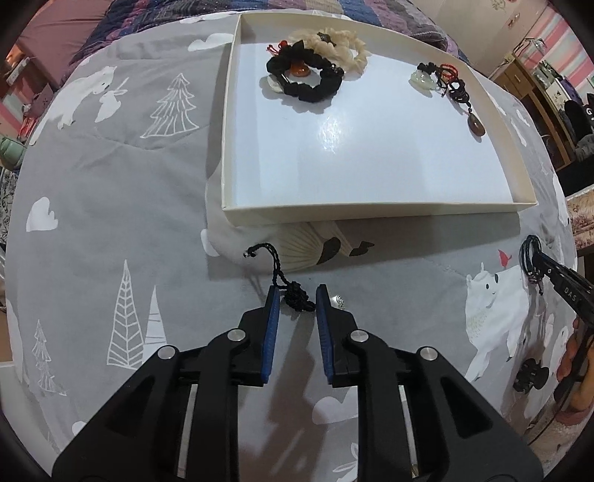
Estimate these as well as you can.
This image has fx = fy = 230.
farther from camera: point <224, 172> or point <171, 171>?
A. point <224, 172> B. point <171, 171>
B
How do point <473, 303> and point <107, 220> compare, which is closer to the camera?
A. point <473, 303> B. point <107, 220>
B
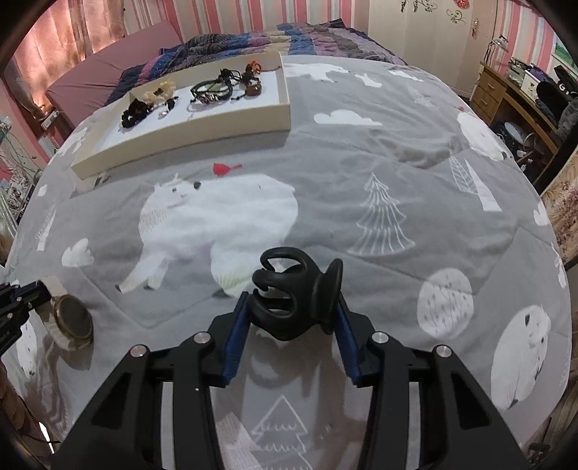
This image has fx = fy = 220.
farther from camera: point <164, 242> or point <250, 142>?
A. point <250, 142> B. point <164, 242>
A
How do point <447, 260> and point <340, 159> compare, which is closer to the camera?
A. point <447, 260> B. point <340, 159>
A
